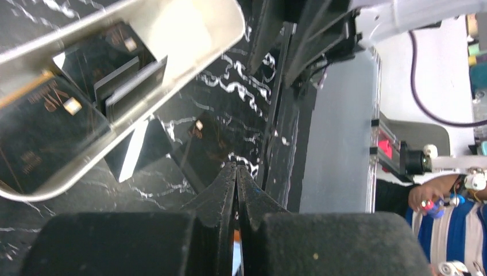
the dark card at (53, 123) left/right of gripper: left
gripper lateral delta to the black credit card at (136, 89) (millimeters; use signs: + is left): +115
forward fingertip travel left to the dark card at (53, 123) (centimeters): 5.8
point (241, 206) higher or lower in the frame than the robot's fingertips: lower
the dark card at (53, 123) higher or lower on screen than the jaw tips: higher
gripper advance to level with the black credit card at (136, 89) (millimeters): 143
